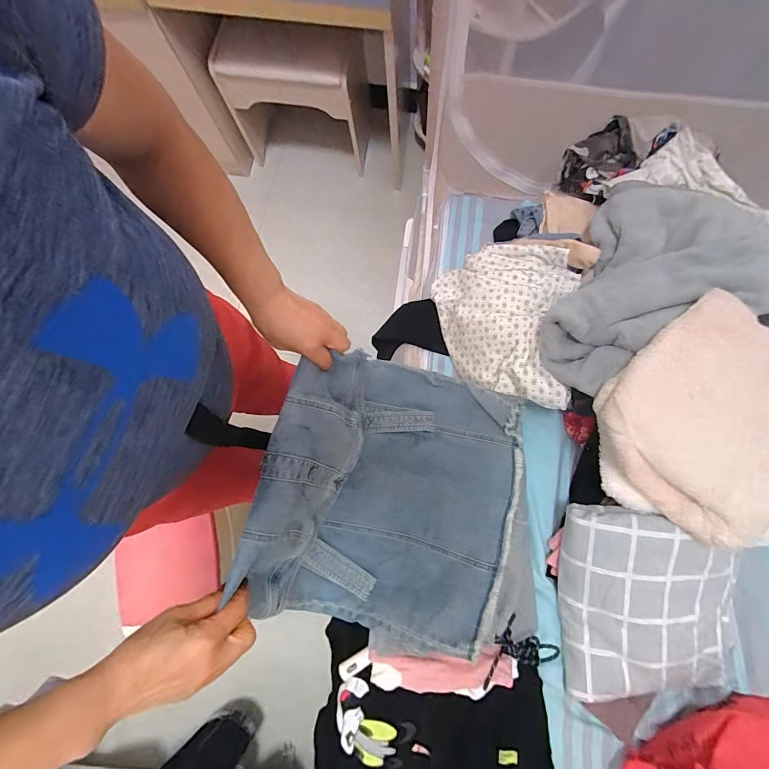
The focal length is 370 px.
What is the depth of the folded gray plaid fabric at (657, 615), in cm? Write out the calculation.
Endpoints: (613, 505), (613, 701)
True size ≈ 31.7 cm
Apparent size = 701 − 505 = 196 px
Distance from the camera = focal length × true size ÷ apparent size = 370 × 31.7 ÷ 196 = 59.8 cm
